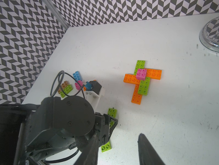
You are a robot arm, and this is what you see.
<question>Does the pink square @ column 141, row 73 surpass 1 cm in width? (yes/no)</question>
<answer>yes</answer>
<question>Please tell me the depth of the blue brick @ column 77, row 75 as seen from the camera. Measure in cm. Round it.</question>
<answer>Depth: 44 cm.</answer>
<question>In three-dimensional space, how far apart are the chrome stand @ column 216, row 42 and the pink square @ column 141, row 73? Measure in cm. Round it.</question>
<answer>Best guess: 23 cm.</answer>
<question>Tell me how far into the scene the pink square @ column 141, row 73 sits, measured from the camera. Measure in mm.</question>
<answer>Estimated at 319 mm.</answer>
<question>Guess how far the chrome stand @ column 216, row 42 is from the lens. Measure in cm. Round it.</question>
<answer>Depth: 28 cm.</answer>
